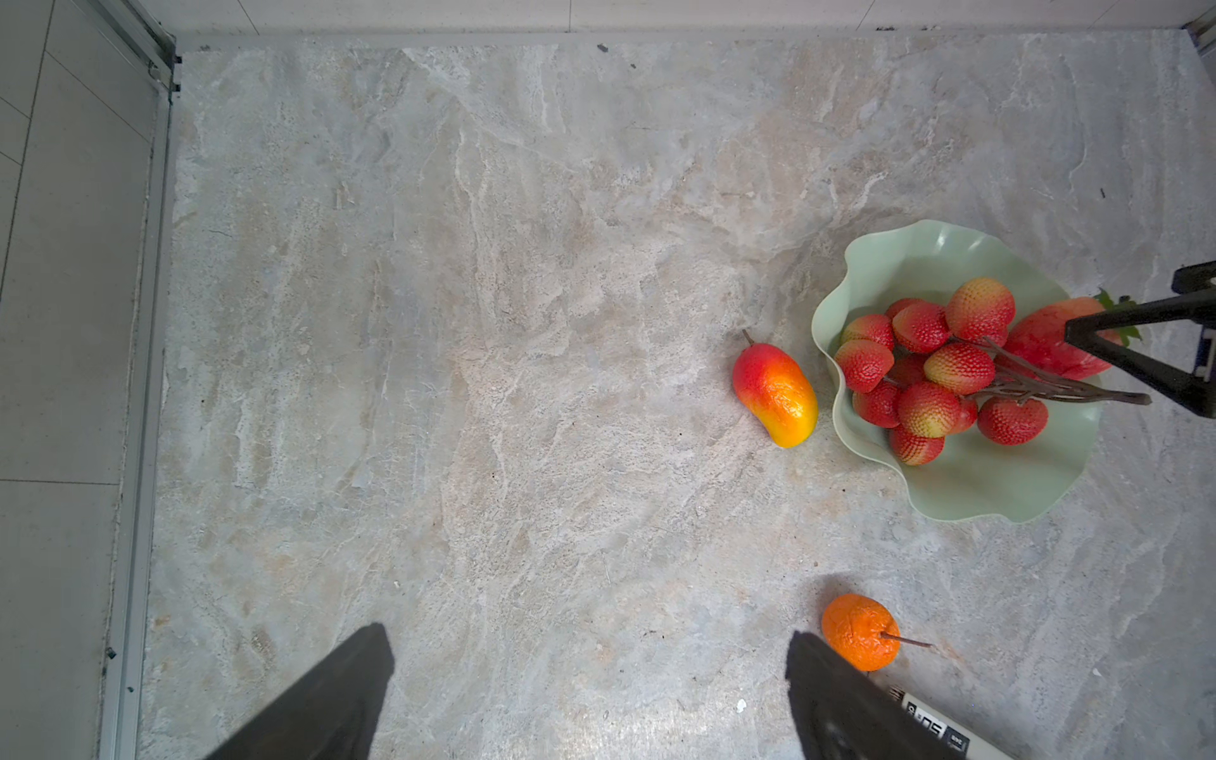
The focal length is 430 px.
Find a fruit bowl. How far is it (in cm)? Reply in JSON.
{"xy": [918, 259], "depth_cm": 37.4}
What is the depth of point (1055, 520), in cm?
37.1
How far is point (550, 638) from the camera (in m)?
0.31
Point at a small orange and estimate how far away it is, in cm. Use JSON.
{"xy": [859, 619], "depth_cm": 31.9}
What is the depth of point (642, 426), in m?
0.34
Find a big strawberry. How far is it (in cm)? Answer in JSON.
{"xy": [1036, 336], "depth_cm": 34.5}
